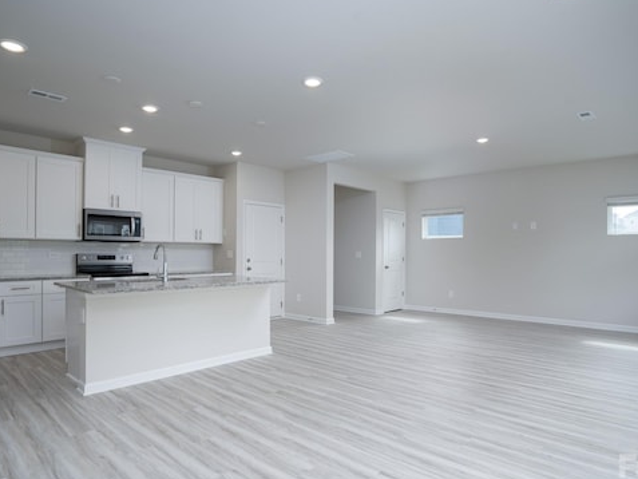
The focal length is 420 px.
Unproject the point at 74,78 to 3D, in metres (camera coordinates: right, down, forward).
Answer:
(-2.10, -1.38, 3.67)

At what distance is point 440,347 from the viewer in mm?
5224

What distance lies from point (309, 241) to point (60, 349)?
3850 millimetres

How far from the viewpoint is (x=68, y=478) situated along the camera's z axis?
2.22 meters

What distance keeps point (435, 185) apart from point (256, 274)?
4.07m

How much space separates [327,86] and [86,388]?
3.31 metres

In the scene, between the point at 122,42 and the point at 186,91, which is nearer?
the point at 122,42

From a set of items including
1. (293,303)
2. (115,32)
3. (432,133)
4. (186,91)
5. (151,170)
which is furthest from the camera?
(293,303)

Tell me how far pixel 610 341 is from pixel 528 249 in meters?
2.08

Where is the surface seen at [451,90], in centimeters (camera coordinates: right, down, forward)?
(121, -136, 381)

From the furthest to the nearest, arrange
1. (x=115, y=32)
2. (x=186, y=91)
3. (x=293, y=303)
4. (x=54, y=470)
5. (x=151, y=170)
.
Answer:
(x=293, y=303) > (x=151, y=170) > (x=186, y=91) > (x=115, y=32) > (x=54, y=470)

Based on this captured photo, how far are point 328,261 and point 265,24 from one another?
4549 mm

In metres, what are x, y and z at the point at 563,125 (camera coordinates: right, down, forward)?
(2.84, -1.32, 4.78)

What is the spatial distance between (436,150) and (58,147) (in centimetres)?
524

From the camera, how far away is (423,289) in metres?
8.53

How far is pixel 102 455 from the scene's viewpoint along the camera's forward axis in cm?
247

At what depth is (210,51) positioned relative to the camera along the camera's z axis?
3.16 metres

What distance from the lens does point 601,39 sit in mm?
2862

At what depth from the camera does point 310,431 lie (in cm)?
278

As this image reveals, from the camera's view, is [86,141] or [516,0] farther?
[86,141]

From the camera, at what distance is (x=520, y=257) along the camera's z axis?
7.25 metres

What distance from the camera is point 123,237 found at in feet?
19.1

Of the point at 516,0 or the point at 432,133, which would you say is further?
the point at 432,133
